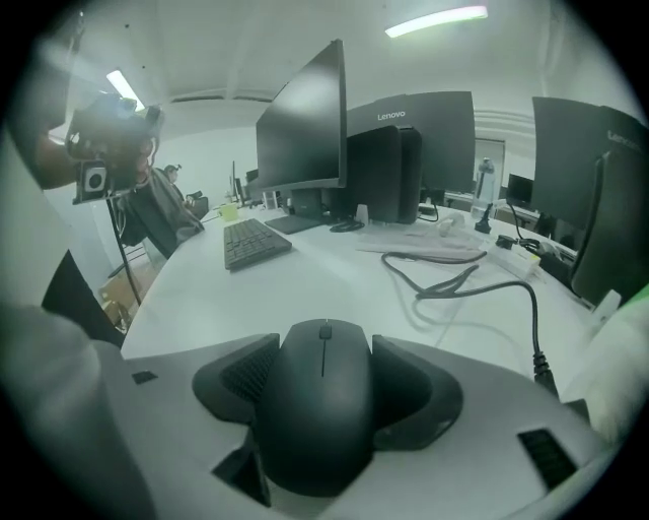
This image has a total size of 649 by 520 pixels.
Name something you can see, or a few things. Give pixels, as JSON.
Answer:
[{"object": "computer mouse", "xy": [320, 432]}]

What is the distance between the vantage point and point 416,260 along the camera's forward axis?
240 millimetres

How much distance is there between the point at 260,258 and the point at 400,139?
39.8cm

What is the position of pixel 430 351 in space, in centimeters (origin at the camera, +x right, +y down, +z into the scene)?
(4.9, 4.2, 5.7)

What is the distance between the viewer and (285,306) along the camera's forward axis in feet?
0.574

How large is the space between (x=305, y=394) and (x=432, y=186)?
58.1cm

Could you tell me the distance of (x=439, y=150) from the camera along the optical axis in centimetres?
33.9

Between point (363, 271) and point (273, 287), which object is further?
point (363, 271)

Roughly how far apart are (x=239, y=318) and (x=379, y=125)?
683mm

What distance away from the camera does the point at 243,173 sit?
3044 mm

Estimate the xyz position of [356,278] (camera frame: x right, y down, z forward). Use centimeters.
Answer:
(4.4, 2.4, 21.4)

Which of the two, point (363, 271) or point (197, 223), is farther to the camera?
point (197, 223)

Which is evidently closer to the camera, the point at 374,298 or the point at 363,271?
the point at 374,298

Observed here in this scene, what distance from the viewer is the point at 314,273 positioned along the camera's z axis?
0.234 metres

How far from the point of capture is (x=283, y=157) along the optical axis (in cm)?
39.5

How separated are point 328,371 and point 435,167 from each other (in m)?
0.574

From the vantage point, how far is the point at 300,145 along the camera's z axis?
31.4cm

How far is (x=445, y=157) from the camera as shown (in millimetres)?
337
